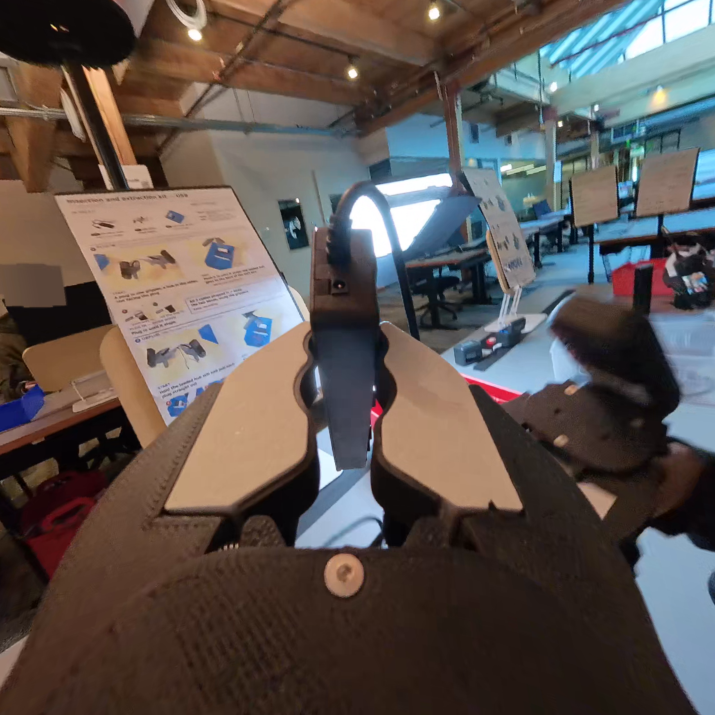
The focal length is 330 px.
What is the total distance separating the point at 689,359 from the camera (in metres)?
0.63

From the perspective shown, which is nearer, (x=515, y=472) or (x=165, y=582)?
(x=165, y=582)

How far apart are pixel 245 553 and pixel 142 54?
4.84 m

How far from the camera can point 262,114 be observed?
15.272ft

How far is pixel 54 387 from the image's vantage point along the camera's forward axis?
1.35 m

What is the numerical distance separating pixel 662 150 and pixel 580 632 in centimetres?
747.6

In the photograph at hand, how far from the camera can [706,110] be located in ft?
15.35

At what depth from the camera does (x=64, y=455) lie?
178.1 centimetres

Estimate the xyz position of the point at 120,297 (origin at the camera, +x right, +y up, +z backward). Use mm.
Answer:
(-351, 89, -469)

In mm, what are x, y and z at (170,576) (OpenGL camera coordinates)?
(-28, -33, -49)

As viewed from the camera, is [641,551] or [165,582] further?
[641,551]

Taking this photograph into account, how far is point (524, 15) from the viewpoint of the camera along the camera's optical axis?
397.6 centimetres

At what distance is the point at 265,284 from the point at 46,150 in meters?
5.36

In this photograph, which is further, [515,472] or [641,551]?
[641,551]

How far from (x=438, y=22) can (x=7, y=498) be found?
235.89 inches

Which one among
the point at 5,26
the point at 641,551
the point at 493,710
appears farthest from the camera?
the point at 5,26

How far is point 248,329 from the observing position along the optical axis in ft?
1.85

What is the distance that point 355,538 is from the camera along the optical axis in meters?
0.49

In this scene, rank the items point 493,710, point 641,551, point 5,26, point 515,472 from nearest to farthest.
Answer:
point 493,710 → point 515,472 → point 641,551 → point 5,26

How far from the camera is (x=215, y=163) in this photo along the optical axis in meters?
4.45

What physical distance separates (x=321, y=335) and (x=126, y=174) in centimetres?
283.5

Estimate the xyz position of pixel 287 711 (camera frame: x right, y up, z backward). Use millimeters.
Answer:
(-8, -41, -39)

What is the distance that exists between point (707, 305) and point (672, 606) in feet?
2.74
